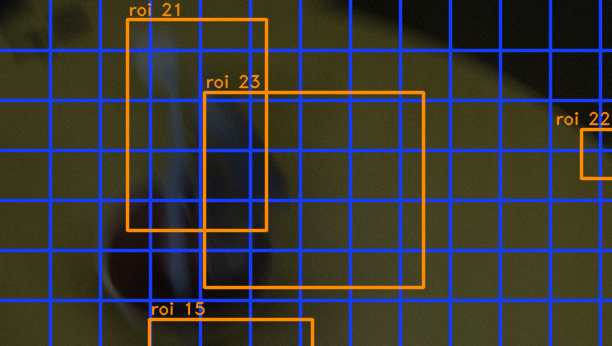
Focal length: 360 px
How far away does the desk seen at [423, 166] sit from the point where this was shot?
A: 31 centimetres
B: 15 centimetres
A
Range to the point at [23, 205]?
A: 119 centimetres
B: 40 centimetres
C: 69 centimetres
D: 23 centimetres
D
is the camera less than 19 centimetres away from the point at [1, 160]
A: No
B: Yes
A
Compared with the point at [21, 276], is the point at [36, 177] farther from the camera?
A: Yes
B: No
A
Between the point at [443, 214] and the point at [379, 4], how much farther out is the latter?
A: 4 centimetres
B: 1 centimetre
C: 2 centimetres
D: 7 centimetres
D
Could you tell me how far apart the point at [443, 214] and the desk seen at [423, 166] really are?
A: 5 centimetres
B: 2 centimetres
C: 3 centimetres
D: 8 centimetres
A
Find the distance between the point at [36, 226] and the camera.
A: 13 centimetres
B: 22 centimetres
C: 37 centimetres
B
